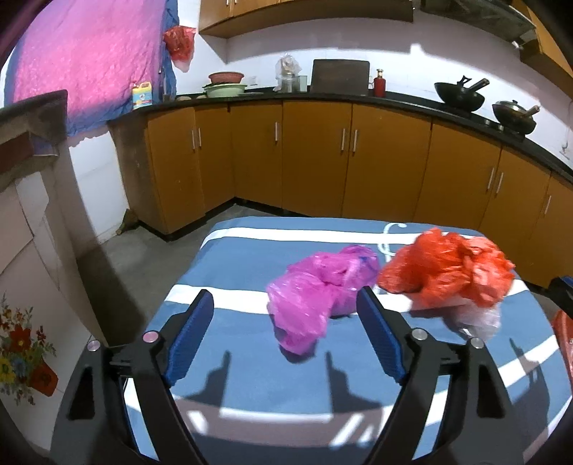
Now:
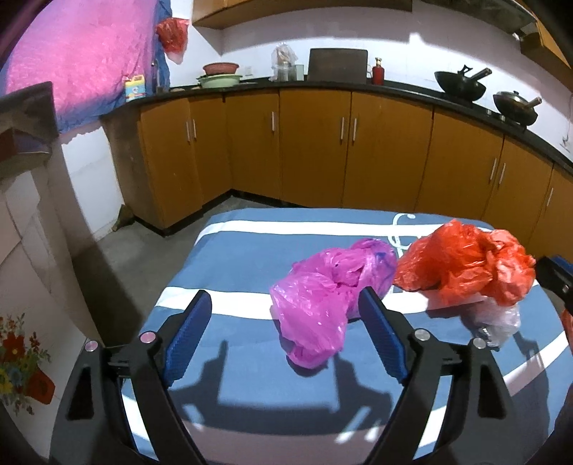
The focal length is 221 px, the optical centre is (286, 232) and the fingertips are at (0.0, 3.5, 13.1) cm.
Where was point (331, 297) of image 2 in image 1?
[319, 294]
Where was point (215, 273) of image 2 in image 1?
[218, 273]
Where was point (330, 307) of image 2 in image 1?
[317, 302]
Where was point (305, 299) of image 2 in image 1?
[296, 295]
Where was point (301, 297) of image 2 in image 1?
[292, 293]
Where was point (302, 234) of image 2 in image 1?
[298, 240]
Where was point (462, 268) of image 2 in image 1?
[440, 272]
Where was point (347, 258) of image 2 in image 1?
[333, 260]
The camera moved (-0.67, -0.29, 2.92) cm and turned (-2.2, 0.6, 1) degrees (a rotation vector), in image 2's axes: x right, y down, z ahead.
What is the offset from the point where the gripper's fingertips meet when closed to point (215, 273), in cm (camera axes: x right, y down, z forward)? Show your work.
Same point in image 1: (218, 273)
Lens distortion: small
Corrected for the turn = (218, 273) rotated by (2.2, -0.6, -1) degrees = (217, 266)
Shift in y = 266 - 273 = -7 px, too small to triangulate
Depth ≈ 23.2 cm
Right of the camera ≈ -7.8 cm
Down from the camera ≈ 4.5 cm
From the fingertips = (right, down, depth) - fingertips = (-7.8, 4.5, 23.2) - (0.0, 3.5, 13.1) = (-7.8, 1.0, 10.1) cm
Would closing now pinch that exact spot? no
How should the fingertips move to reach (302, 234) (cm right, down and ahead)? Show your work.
Same point in image 1: (298, 240)
Lens distortion: small
Corrected for the turn = (298, 240) rotated by (2.2, -0.6, -1) degrees = (296, 231)
Shift in x = 296 - 302 = -6 px, too small to triangulate
Depth ≈ 29.3 cm
Right of the camera = (x - centre x) · depth / focal length = (302 - 286) · 29.3 / 221 = 2.1 cm
Down from the camera = (y - centre y) · depth / focal length = (234 - 232) · 29.3 / 221 = 0.3 cm
From the fingertips = (right, down, depth) - fingertips = (2.1, 0.3, 29.3) - (0.0, 3.5, 13.1) = (2.1, -3.2, 16.2) cm
Would closing now pinch that exact spot? no
